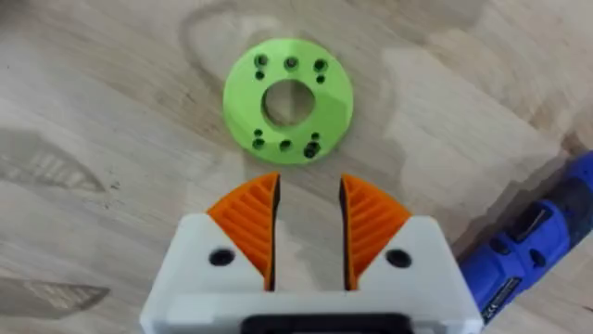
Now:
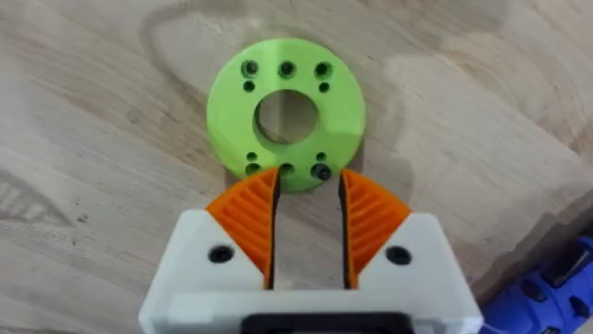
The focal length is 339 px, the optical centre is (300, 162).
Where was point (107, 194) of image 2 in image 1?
[136, 164]
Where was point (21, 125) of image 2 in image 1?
[67, 105]
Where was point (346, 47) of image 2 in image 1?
[337, 38]
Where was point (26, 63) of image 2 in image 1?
[73, 52]
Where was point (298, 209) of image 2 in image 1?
[298, 177]
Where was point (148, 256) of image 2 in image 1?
[170, 219]
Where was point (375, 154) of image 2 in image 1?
[363, 129]
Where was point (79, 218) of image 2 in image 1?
[112, 185]
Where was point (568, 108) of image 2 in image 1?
[526, 89]
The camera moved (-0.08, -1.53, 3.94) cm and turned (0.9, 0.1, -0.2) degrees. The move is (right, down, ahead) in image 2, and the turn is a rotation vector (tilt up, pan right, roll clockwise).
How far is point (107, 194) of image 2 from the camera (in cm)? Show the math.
Match in image 1: (136, 164)
Lens distortion: small
With the camera's turn undone = (136, 164) rotated by (-0.9, -0.1, 0.2) degrees = (135, 169)
Parallax in x = 135 - 107 = 28 px
Pixels from centre = 135 - 300 = -165 px
Depth = (focal length * move right - pixels from centre * move ahead) / parallax = (339 * (-0.08) - (-165) * 3.94) / 28 = (-27.12 - (-650.1)) / 28 = 622.98 / 28 = 22.2 cm
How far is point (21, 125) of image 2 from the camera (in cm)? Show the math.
Match in image 1: (67, 105)
Lens distortion: small
With the camera's turn undone = (67, 105) rotated by (-0.9, -0.1, 0.2) degrees = (67, 110)
Parallax in x = 67 - 21 = 46 px
Pixels from centre = 67 - 300 = -233 px
Depth = (focal length * move right - pixels from centre * move ahead) / parallax = (339 * (-0.08) - (-233) * 3.94) / 46 = (-27.12 - (-918.02)) / 46 = 890.9 / 46 = 19.4 cm
